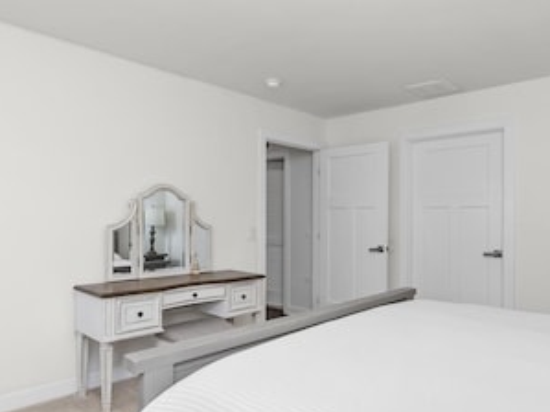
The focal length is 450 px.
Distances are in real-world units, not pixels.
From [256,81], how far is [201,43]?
83 cm

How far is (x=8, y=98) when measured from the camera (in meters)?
2.80

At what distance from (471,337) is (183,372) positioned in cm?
111

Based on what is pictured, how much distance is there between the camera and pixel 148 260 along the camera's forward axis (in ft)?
11.1

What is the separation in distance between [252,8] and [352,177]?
7.94ft

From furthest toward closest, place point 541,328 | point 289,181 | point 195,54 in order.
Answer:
point 289,181, point 195,54, point 541,328

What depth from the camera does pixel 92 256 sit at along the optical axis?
10.2ft

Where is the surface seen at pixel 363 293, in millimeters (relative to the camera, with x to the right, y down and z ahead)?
(907, 907, 4497)

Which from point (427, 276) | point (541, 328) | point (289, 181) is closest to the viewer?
point (541, 328)

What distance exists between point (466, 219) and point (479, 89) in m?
1.11

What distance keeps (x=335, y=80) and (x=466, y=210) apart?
64.5 inches

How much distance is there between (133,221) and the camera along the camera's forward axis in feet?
10.8

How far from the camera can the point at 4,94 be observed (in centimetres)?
279

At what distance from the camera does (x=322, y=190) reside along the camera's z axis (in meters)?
4.89

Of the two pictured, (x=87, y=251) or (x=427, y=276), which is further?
(x=427, y=276)

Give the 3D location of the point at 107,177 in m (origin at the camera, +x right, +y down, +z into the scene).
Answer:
(-1.15, -0.18, 3.21)

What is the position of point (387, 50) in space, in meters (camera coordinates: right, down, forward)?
(0.75, -1.01, 3.04)

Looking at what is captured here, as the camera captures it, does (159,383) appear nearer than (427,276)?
Yes

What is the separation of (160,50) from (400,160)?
2.39 m

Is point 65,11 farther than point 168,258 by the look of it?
No

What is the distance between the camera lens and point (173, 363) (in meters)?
1.47

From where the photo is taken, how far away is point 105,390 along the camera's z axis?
104 inches

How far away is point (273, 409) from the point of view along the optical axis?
1.09 m
